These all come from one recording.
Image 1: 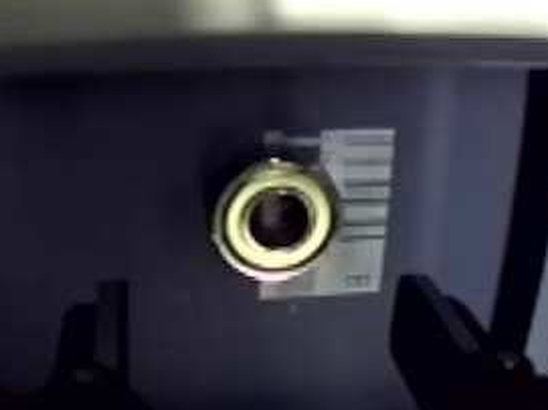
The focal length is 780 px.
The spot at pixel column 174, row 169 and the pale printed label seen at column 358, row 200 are 5.1 cm apart.
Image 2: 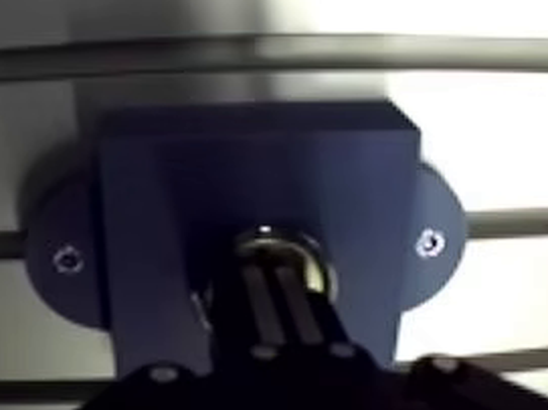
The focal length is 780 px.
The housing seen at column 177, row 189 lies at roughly 17.5 cm from the camera.
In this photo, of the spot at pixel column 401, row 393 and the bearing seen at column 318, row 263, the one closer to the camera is the spot at pixel column 401, row 393.
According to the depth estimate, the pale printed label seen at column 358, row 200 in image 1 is 21.4 cm from the camera.
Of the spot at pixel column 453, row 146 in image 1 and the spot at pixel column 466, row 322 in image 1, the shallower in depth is the spot at pixel column 466, row 322 in image 1.
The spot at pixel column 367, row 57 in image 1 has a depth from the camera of 17.9 cm.
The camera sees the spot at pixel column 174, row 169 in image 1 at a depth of 20.2 cm.
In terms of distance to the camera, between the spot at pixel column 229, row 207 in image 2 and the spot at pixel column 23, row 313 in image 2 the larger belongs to the spot at pixel column 23, row 313 in image 2.
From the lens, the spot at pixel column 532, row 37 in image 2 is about 20.0 cm away.
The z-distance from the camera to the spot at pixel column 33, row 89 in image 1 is 18.7 cm.
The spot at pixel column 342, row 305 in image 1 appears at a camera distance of 22.8 cm.
